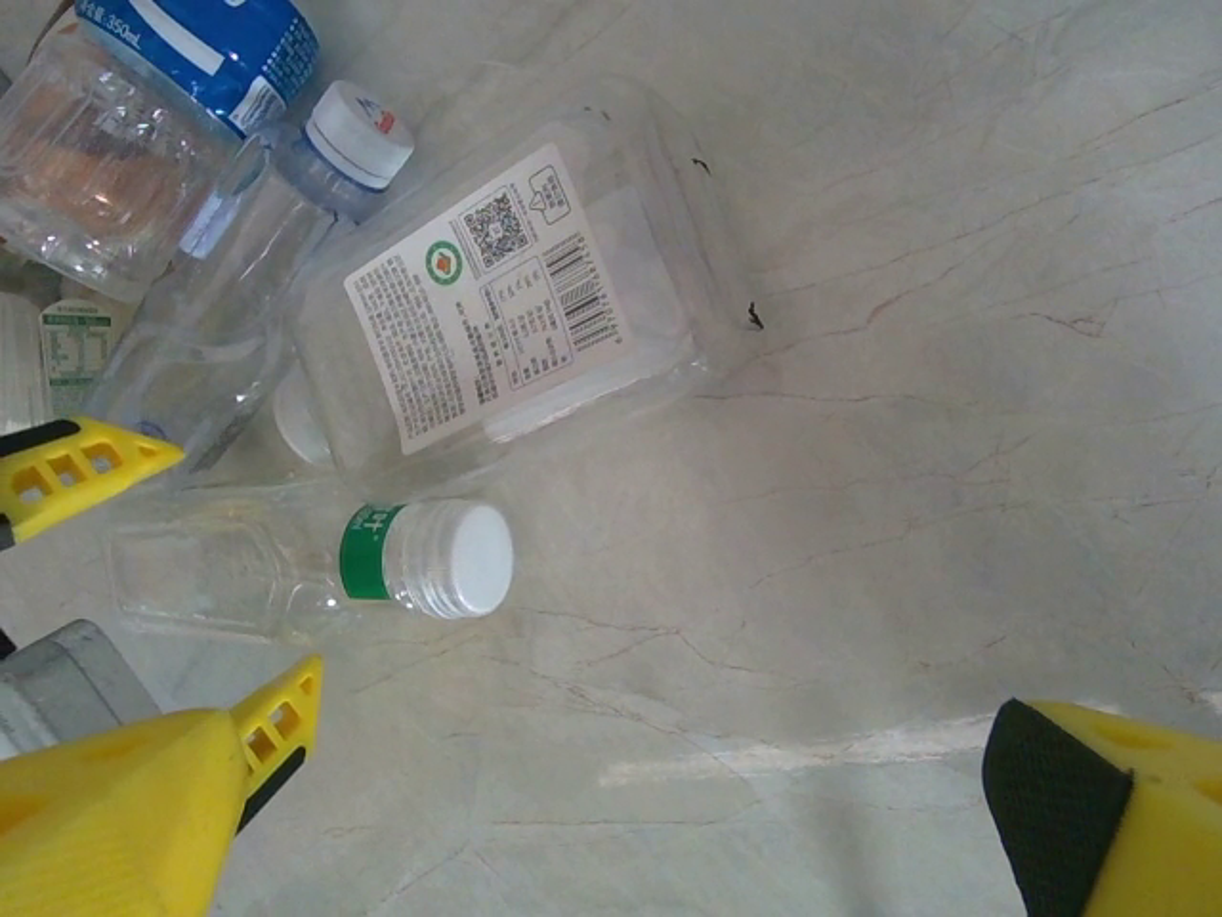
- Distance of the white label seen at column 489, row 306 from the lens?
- That's 21cm.
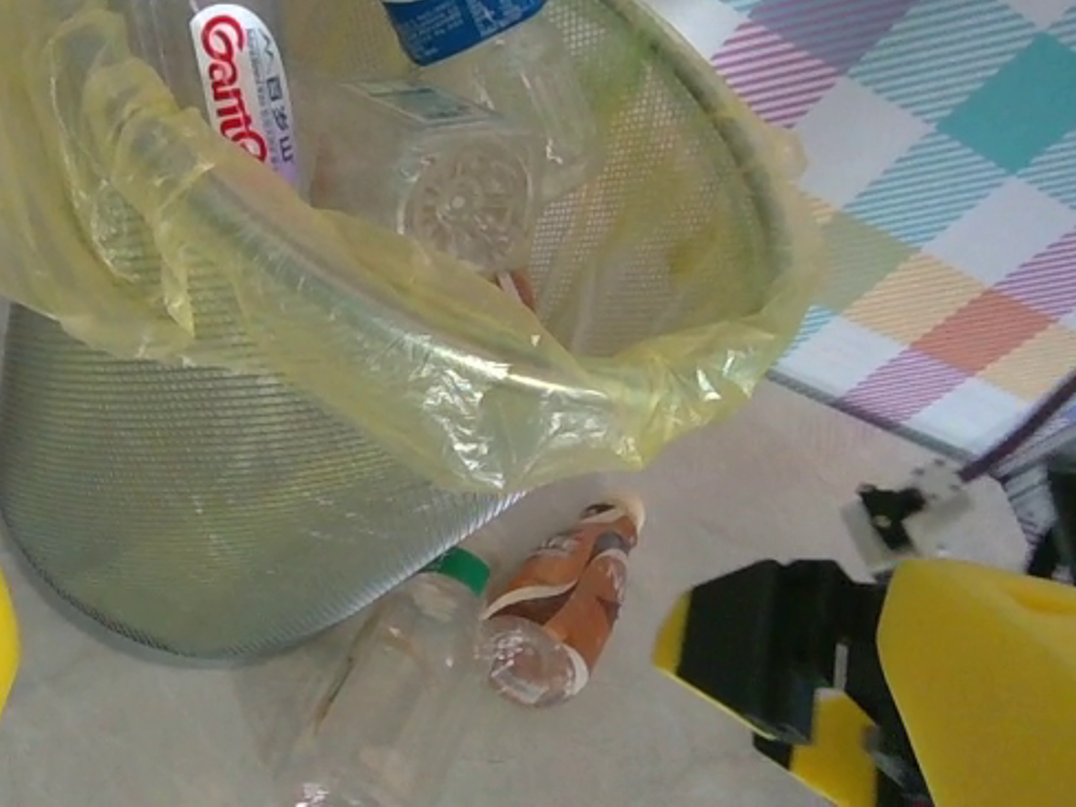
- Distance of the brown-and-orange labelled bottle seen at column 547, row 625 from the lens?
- That's 42cm.
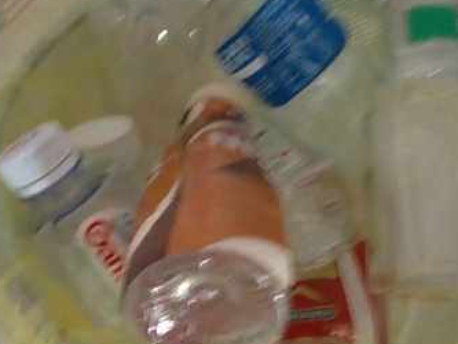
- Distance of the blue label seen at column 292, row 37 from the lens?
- That's 28cm.
